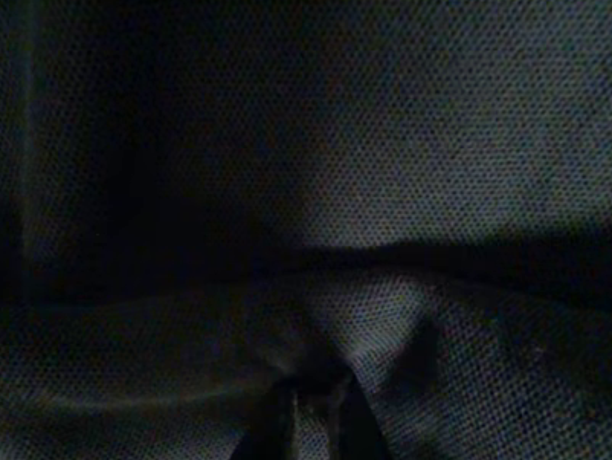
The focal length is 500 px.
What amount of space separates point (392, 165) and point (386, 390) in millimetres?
43

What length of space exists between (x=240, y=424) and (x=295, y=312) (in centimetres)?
2.9

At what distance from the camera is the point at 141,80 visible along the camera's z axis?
0.288ft

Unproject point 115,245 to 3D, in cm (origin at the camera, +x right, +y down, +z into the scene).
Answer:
(-3.8, 0.3, 9.8)

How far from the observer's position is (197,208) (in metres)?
0.096

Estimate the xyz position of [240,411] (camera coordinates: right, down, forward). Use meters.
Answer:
(-0.014, 0.038, 0.103)

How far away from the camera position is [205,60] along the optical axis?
0.285 ft

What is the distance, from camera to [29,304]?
0.103 metres

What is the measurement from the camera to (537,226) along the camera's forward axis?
9.0 centimetres

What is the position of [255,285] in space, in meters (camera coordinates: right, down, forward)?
(-0.010, 0.011, 0.097)

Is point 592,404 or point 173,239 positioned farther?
point 173,239

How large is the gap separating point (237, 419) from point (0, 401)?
0.047 m

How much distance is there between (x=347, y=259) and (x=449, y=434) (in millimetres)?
37

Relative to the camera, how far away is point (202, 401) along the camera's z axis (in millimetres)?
102

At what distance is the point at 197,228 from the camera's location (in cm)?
9.7

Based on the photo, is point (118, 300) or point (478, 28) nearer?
point (478, 28)

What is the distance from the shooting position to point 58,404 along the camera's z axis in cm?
9.7

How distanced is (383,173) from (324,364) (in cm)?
3.8

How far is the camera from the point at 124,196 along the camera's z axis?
0.095 meters
